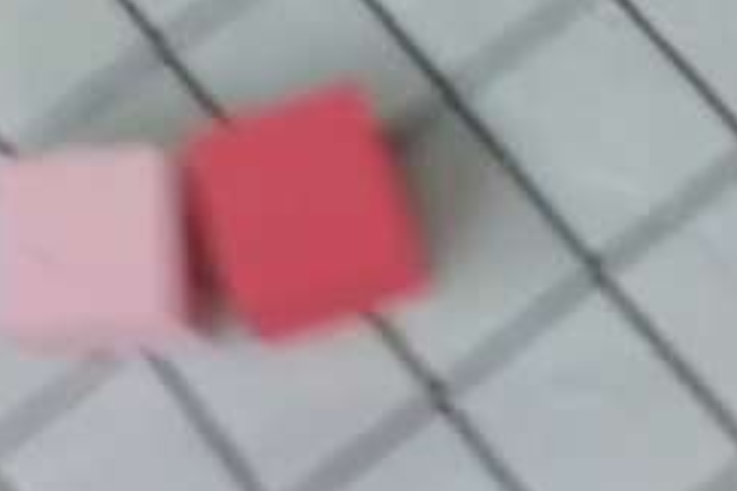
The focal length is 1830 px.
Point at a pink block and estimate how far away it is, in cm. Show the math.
Location: (80, 250)
Edge pixels: (81, 146), (93, 349)
Size in the image = √((93 - 81)² + (349 - 146)²) = 203 px
Actual size ≈ 4.0 cm
Depth = focal length × actual size / size in the image = 1830 × 4.0 / 203 = 36.1 cm
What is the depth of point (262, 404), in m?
0.373
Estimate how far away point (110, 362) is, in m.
0.378
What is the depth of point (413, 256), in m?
0.339
